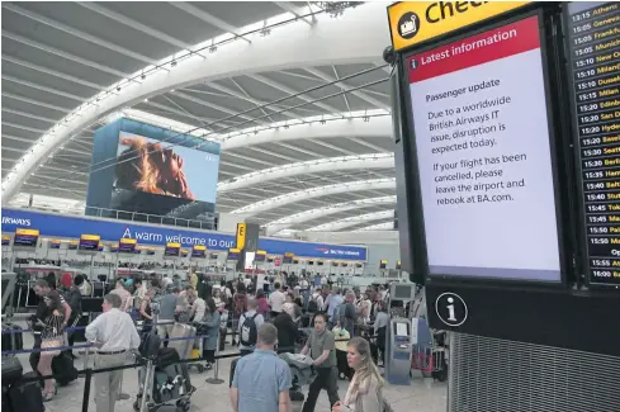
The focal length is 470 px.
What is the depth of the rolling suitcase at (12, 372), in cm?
378.9
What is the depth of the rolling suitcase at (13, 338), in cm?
639.8
